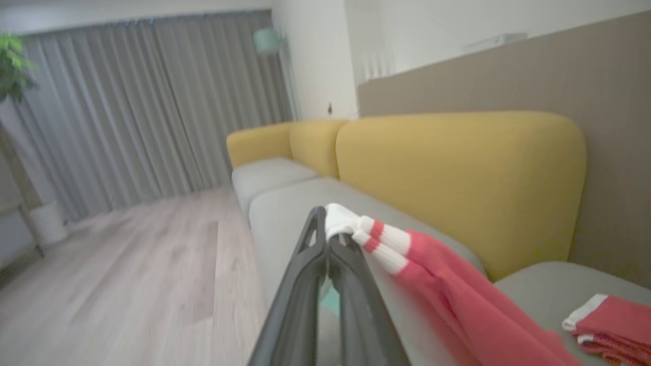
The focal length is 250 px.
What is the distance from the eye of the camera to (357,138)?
1.33 metres

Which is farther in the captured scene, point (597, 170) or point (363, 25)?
point (363, 25)

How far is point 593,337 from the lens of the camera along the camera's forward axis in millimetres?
337

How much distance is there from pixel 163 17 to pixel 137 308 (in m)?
3.14

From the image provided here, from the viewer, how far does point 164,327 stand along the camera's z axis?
3.469ft

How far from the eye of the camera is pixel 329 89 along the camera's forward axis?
2176mm

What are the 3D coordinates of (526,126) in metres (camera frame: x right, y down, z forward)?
(0.512, -0.173, 0.619)

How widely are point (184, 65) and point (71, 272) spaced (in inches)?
96.93

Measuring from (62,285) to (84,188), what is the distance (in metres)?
1.91

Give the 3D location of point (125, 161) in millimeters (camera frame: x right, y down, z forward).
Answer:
(-2429, -400, 2945)

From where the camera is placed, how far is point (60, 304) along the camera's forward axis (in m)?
1.31

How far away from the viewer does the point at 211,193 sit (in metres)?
3.02

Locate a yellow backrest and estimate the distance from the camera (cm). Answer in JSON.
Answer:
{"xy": [457, 173], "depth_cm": 75.1}

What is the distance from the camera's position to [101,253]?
1.87 metres

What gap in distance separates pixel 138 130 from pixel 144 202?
0.89 m

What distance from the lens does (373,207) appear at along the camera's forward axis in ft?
3.38

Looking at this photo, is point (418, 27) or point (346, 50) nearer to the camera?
point (418, 27)

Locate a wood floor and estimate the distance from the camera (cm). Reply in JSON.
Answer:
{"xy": [127, 264], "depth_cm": 164.5}

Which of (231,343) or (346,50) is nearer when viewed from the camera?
(231,343)
